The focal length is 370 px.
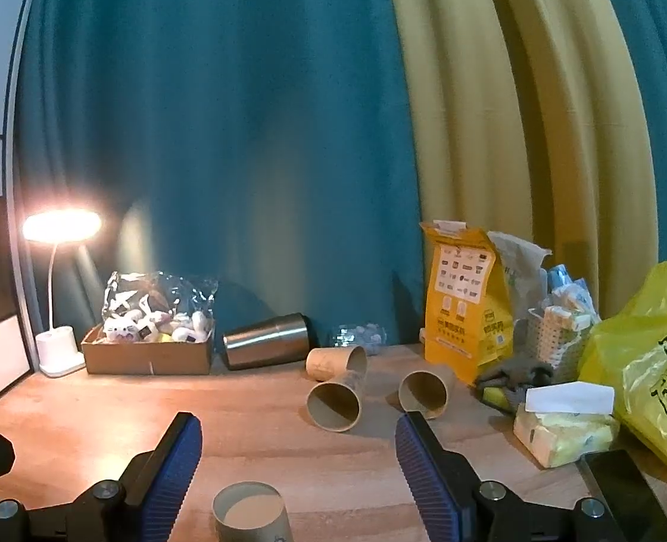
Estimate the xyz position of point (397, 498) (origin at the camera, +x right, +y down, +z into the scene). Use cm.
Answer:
(7.1, 22.9, 32.1)

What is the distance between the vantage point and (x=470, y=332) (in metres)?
0.55

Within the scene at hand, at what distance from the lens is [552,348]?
1.607ft

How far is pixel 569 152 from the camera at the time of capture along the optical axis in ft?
1.99

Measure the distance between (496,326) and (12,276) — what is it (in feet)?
2.96

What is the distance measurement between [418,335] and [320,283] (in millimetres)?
248

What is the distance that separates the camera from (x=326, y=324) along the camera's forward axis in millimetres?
740

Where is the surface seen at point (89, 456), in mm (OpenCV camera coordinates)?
(-308, 228, 345)

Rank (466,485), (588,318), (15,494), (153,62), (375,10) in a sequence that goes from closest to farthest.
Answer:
(466,485) < (15,494) < (588,318) < (153,62) < (375,10)

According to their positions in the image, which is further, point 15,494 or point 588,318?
point 588,318

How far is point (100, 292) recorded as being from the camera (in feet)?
2.11

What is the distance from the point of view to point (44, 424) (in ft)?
1.28

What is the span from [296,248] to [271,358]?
216mm

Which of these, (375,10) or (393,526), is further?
(375,10)

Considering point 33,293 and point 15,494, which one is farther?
point 33,293

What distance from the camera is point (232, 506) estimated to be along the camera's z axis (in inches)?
8.50

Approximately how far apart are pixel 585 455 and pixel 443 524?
0.41m

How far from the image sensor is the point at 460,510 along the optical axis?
0.07 meters

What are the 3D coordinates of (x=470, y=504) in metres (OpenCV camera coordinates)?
(0.033, 0.051, 0.067)

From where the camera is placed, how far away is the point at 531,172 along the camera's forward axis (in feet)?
2.33

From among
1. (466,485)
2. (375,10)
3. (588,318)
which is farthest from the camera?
(375,10)

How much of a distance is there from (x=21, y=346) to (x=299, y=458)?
61.6 centimetres

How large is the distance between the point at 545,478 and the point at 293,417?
13.70 inches
